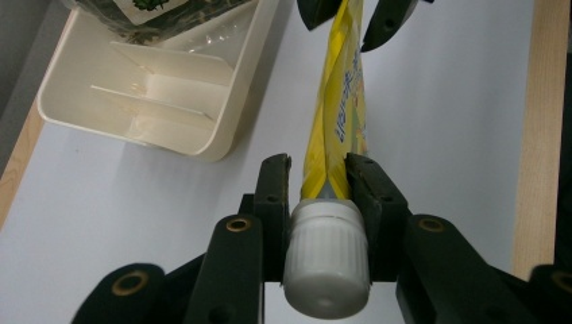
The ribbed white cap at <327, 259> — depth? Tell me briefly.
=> About 70 mm from the camera.
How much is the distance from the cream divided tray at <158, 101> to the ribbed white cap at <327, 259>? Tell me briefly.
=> Around 221 mm.
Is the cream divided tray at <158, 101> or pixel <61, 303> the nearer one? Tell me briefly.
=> The cream divided tray at <158, 101>.
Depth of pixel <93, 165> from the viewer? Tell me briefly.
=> Approximately 321 mm.
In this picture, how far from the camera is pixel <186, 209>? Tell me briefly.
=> The depth is 284 mm.
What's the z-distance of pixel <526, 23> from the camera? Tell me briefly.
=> The depth is 252 mm.
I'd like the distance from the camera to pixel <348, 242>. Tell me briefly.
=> Close to 74 mm.
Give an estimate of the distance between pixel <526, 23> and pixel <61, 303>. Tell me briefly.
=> roughly 510 mm
